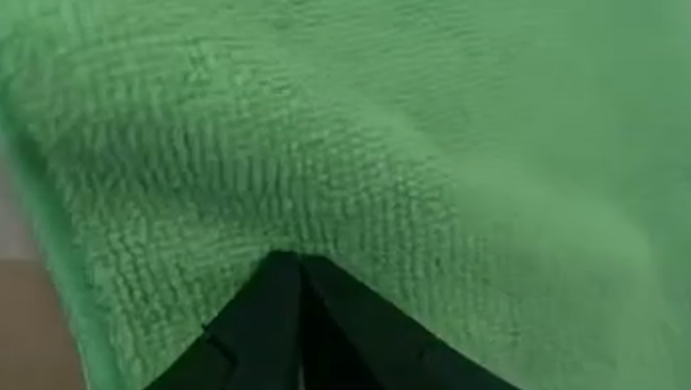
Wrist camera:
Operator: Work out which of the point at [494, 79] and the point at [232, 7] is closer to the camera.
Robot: The point at [232, 7].
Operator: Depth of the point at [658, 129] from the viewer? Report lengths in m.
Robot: 0.135 m.
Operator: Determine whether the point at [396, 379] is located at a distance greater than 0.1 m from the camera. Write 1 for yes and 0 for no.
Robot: 0
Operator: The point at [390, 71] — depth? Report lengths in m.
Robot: 0.114 m.
